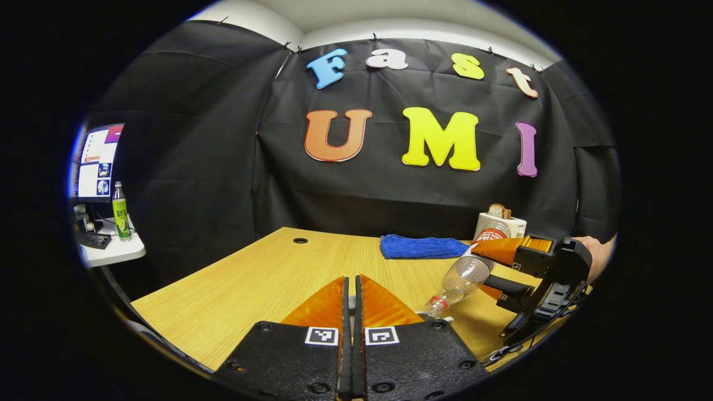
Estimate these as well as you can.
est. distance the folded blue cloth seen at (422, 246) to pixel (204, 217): 85.1 centimetres.
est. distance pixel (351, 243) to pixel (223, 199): 57.2 centimetres.
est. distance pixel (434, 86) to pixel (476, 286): 92.8 centimetres.
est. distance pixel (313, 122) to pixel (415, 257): 77.9 centimetres.
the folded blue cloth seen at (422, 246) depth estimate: 58.5 centimetres.
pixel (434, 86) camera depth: 66.5 centimetres.
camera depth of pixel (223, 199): 63.0 centimetres.
